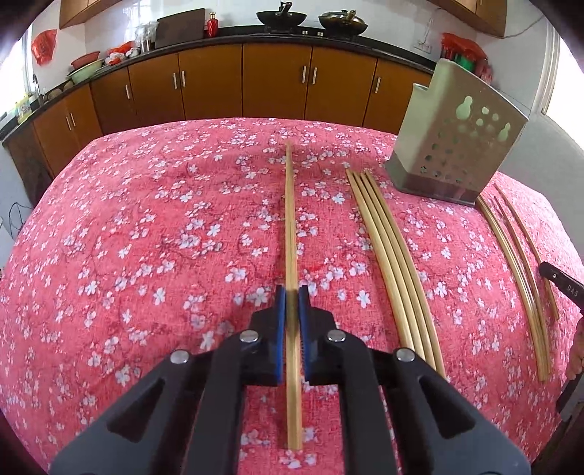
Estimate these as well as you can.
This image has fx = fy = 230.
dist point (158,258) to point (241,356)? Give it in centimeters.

10.2 cm

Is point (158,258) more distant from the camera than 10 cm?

yes

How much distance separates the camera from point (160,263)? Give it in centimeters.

12.8 cm

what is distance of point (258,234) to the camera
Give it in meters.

0.151 m

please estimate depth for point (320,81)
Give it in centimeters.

100.6 cm

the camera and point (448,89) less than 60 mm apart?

no

